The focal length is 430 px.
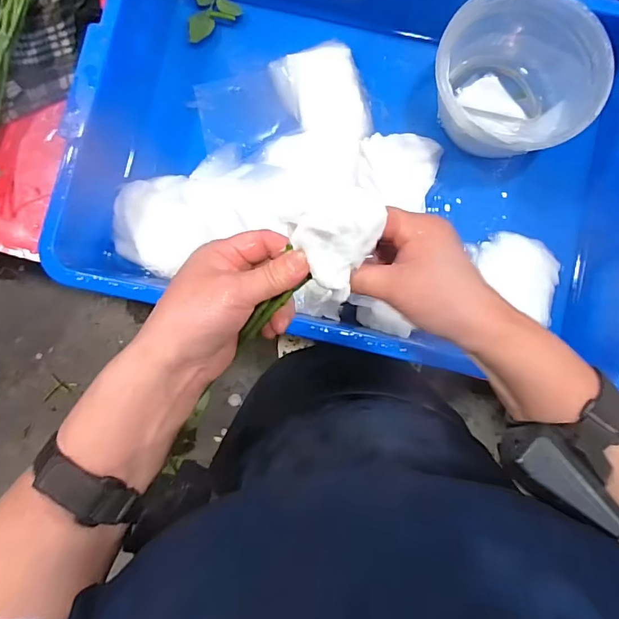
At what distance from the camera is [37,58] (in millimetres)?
529

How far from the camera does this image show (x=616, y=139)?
1.478ft

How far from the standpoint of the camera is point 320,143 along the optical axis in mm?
476

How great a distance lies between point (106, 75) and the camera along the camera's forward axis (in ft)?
1.40

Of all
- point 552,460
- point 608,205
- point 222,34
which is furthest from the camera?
point 222,34

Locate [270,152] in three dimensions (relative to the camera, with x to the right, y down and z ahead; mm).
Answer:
(-44, -187, 484)

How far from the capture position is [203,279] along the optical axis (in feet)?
0.90

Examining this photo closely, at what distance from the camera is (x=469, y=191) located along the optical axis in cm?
51.2

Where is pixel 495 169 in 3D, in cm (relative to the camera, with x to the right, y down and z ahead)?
(23.3, -17.9, 51.0)

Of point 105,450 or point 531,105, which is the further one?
point 531,105

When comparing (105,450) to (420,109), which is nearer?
(105,450)

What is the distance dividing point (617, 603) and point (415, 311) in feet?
0.52

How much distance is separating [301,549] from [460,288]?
6.64 inches

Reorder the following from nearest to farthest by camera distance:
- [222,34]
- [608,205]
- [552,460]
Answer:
1. [552,460]
2. [608,205]
3. [222,34]

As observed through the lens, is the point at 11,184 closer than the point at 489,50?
No

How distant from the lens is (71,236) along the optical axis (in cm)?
44.1

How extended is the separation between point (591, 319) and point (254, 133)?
437mm

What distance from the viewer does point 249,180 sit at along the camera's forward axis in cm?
46.3

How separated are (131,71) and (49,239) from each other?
209 mm

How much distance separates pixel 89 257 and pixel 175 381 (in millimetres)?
261

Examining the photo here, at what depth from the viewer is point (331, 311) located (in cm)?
45.9

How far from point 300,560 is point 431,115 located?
49.6 cm

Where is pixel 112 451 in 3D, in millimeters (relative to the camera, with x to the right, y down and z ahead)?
(-116, 80, 277)
